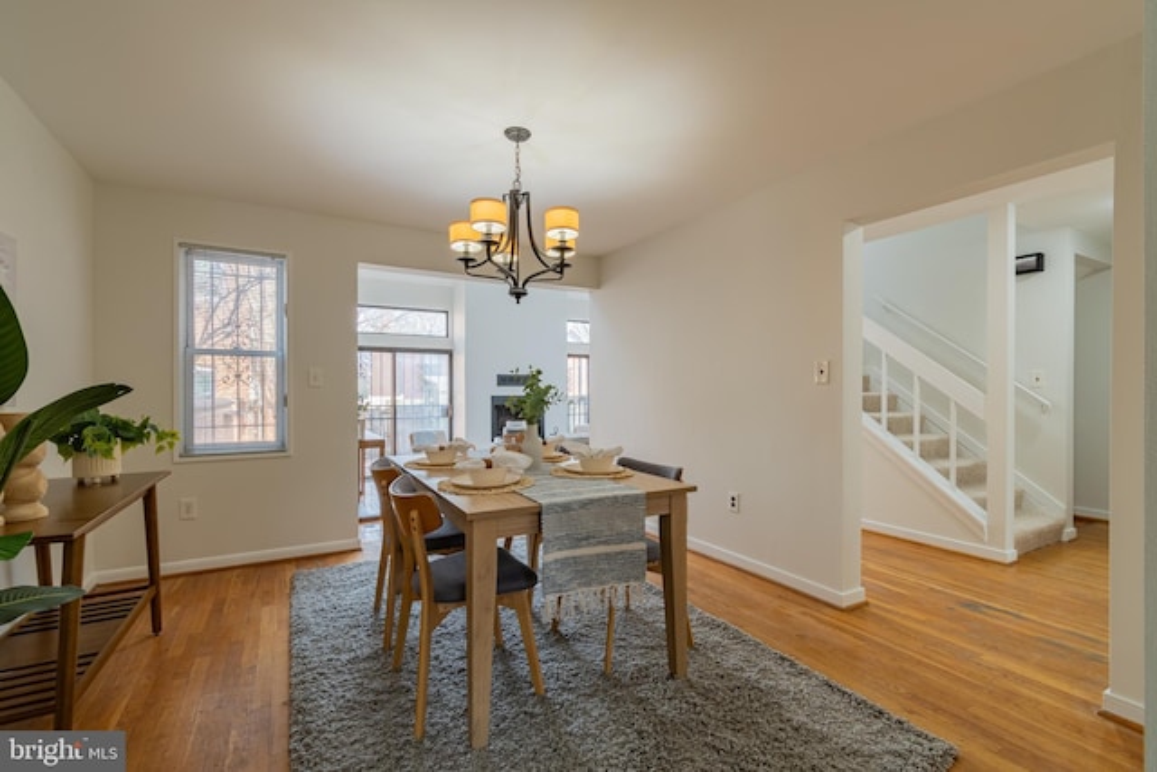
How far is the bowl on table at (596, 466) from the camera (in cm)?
230.3
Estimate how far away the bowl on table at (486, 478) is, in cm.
200.4
